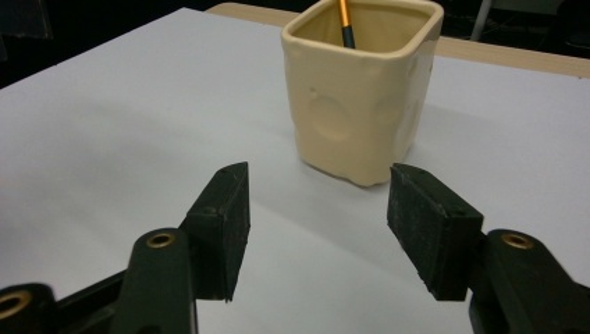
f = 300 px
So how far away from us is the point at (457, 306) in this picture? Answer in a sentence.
The distance between the lens and the point at (457, 306) is 166 mm.
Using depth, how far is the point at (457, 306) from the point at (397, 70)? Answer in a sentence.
The actual distance between the point at (457, 306) and the point at (397, 70) is close to 133 mm.
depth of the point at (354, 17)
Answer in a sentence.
Relative to the camera, the point at (354, 17) sits at a depth of 220 mm.
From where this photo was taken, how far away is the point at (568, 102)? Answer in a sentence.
The estimated depth of the point at (568, 102) from the camera is 270 mm.
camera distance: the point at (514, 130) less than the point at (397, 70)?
no
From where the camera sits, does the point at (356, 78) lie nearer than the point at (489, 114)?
yes
